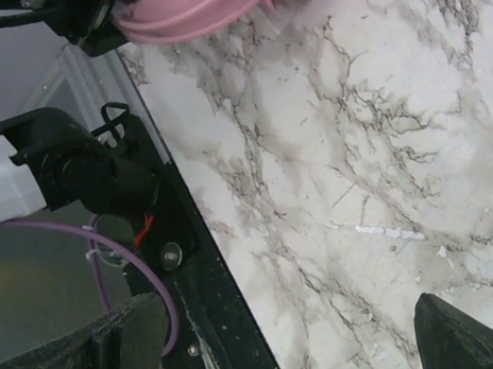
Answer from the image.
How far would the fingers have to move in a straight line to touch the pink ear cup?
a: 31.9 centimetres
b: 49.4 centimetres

a: 31.9 centimetres

